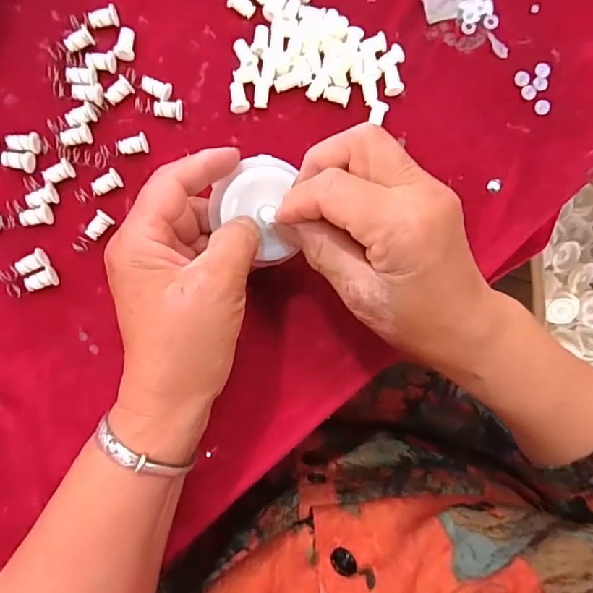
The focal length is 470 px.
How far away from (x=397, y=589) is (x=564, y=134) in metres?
0.289

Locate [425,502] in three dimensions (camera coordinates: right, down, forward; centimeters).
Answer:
(6.9, 10.9, 24.7)

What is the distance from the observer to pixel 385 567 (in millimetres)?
211

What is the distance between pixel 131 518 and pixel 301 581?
0.079 metres

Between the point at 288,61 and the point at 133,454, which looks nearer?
the point at 133,454

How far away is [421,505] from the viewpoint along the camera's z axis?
0.244 meters

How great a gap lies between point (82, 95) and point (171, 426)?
0.650 ft

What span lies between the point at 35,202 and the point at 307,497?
9.27 inches

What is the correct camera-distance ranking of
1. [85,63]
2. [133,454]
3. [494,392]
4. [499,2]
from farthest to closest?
[499,2] → [85,63] → [494,392] → [133,454]

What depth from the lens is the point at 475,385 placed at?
0.775 feet

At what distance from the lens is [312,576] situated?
0.674ft

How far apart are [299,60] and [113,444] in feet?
0.786

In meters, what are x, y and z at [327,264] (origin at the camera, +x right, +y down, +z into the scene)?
(0.015, -0.016, 0.228)

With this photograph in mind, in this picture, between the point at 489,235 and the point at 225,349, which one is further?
the point at 489,235

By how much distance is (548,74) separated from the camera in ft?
0.998

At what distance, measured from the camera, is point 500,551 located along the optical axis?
0.215 metres

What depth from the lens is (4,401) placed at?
0.266 metres

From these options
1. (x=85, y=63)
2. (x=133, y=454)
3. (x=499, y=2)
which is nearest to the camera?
(x=133, y=454)

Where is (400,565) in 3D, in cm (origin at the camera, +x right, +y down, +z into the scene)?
(4.8, 12.3, 21.2)

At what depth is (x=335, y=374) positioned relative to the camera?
0.285m

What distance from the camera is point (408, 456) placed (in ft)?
1.143

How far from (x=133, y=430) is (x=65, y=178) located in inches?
6.27

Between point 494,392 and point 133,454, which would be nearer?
point 133,454
